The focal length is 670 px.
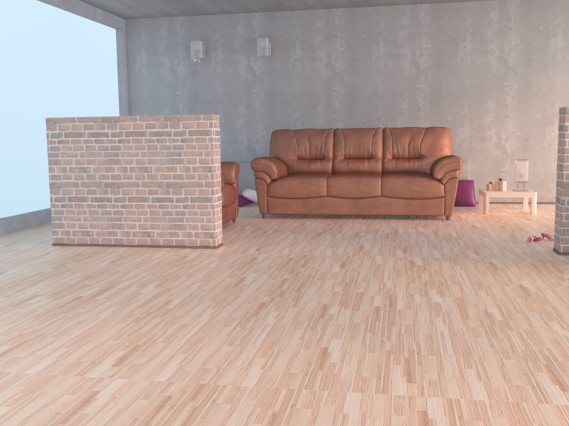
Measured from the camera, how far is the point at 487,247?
520 centimetres

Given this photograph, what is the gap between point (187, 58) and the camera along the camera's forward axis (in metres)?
8.87

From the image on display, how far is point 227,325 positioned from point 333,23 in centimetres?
619

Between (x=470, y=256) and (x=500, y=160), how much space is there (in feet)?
12.8

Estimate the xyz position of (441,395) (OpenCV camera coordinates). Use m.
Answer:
(0.53, 0.62, 2.27)

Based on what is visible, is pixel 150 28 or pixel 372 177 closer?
pixel 372 177

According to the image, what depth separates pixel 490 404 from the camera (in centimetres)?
219

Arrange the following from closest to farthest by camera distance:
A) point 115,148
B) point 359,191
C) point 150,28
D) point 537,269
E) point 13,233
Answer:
1. point 537,269
2. point 115,148
3. point 13,233
4. point 359,191
5. point 150,28

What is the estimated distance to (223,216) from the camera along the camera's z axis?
633cm

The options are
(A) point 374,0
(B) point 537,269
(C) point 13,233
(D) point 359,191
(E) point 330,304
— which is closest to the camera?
(E) point 330,304

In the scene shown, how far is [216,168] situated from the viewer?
17.3 ft

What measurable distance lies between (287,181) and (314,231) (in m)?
1.07

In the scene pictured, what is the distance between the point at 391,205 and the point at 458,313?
3662 millimetres

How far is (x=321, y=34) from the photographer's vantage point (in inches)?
336

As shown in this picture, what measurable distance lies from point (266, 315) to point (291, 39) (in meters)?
5.98

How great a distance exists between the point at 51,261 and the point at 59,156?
1040 mm

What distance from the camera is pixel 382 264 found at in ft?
14.9

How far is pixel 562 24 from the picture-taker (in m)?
8.05

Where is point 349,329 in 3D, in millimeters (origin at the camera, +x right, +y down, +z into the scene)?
(297, 532, 3047)

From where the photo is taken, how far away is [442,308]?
3.40m

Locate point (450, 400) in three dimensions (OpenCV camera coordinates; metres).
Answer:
(0.55, 0.62, 2.23)

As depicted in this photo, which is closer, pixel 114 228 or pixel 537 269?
pixel 537 269

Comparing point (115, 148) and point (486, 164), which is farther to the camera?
point (486, 164)
